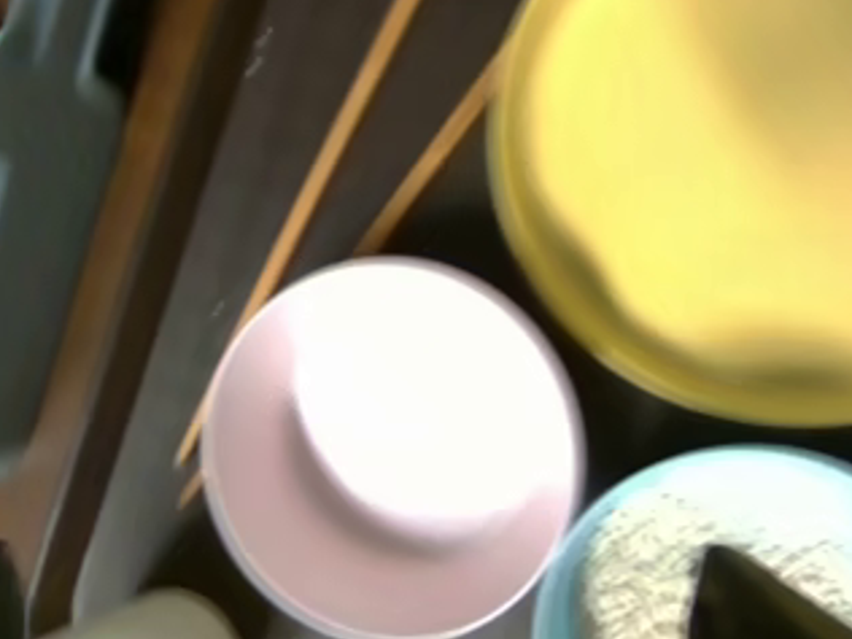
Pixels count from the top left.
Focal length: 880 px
(1) Which way should the camera turn, right or left, for the plate at [826, 106] to still be visible after whatever is at the centre of the current view has left the frame?
Solution: right
(2) Is the plate at [826, 106] closer to the left or right edge of the photo?
Solution: right
